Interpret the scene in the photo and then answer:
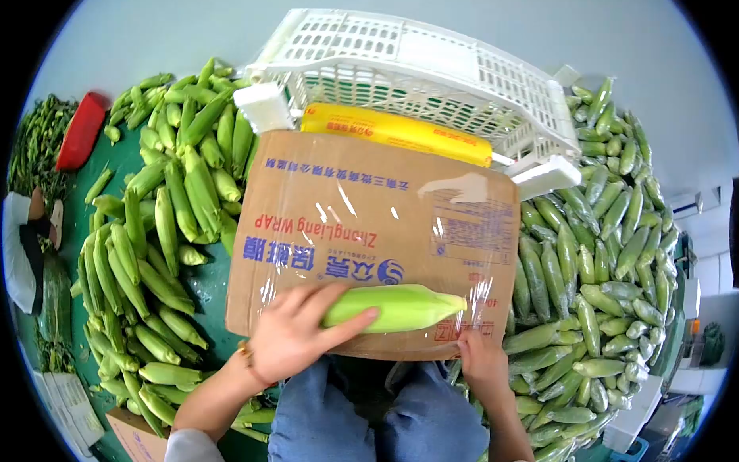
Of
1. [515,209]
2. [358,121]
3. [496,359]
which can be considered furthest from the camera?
[358,121]

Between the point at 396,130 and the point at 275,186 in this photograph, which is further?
the point at 396,130

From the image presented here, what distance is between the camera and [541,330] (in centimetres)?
51.9

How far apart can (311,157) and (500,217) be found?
348mm

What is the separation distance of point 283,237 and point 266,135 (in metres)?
0.18

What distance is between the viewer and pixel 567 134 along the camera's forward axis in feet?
0.92

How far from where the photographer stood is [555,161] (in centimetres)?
30.8

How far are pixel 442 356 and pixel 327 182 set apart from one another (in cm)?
34.4

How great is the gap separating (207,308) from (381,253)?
0.56 metres

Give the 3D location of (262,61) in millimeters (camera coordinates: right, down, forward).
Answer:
(-146, -229, 249)

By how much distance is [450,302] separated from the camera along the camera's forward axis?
271 mm

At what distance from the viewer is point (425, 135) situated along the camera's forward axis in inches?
18.54

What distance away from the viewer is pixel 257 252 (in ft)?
1.11

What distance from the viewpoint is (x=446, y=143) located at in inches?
18.67

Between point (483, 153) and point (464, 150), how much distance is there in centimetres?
4.9

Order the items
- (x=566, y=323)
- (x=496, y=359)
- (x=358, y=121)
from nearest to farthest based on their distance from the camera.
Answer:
1. (x=496, y=359)
2. (x=358, y=121)
3. (x=566, y=323)

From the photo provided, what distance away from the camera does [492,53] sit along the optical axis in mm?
298

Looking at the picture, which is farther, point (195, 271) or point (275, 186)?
point (195, 271)

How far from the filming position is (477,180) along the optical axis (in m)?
0.41

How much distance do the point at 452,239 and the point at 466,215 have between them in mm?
50

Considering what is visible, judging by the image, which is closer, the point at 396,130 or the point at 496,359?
the point at 496,359

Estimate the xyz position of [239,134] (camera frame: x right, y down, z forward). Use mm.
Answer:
(-367, -272, 581)

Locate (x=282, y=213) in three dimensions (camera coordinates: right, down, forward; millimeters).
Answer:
(-132, -27, 355)
